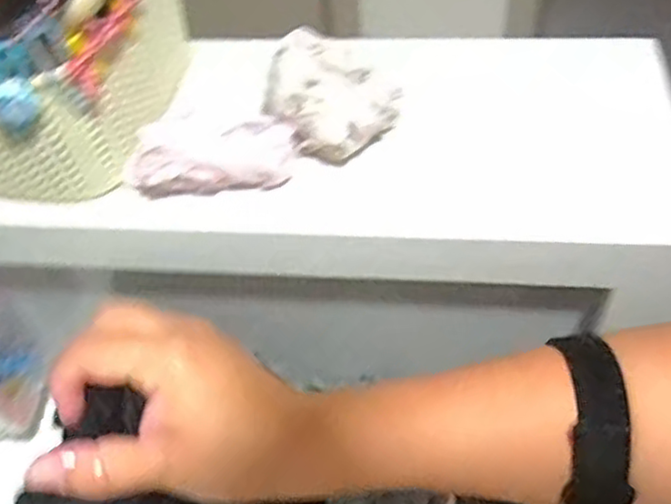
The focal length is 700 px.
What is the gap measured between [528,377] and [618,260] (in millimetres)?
131

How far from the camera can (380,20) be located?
72.22 inches

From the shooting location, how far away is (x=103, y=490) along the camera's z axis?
27.7 centimetres

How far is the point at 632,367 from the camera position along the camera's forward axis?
0.294m

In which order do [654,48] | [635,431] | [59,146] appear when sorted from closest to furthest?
1. [635,431]
2. [59,146]
3. [654,48]

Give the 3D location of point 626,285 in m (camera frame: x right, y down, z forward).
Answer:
(0.171, 0.019, 0.410)

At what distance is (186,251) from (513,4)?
4.830ft

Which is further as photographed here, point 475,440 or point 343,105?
point 343,105

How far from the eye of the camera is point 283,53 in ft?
1.434

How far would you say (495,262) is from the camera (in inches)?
16.11

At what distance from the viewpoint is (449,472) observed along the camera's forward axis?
0.299 meters

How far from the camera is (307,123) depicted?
1.372 feet

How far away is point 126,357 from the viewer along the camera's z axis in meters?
0.295

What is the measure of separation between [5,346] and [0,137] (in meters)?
0.225

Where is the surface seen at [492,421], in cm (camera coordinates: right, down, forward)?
(6.6, 7.2, 29.6)

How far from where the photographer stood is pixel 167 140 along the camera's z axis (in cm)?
40.2

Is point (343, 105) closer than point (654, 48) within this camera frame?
Yes

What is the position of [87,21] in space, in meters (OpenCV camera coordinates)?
(-0.125, -0.116, 0.353)

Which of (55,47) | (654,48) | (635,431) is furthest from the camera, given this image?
(654,48)

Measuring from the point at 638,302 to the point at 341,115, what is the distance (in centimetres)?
21.0

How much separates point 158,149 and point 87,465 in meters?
0.190

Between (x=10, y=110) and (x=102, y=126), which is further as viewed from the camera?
(x=102, y=126)

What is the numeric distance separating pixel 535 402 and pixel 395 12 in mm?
1646
